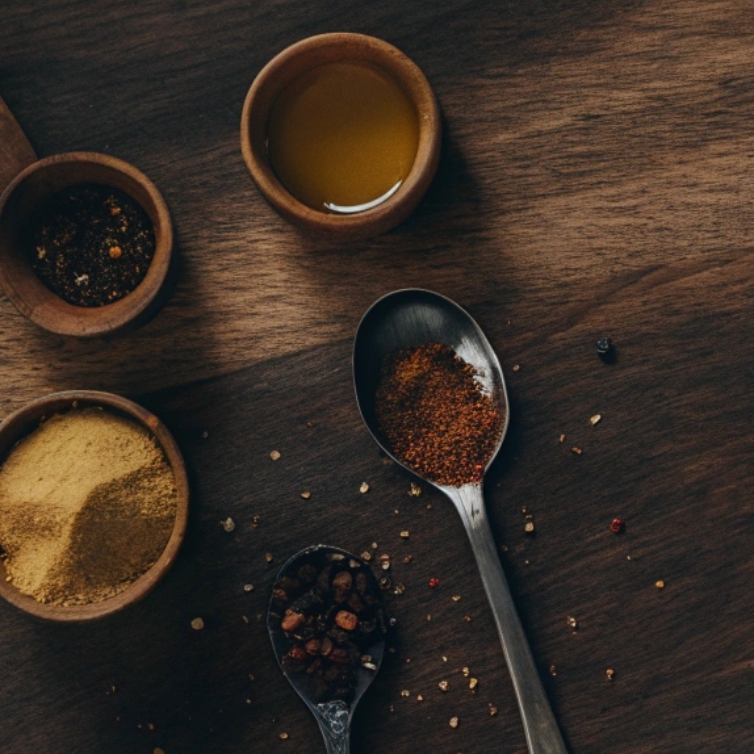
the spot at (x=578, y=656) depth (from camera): 280 millimetres
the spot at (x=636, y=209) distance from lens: 279 millimetres
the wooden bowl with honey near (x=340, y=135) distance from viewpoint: 277 millimetres
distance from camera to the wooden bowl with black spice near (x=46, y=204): 274 millimetres
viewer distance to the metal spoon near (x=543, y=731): 275 millimetres
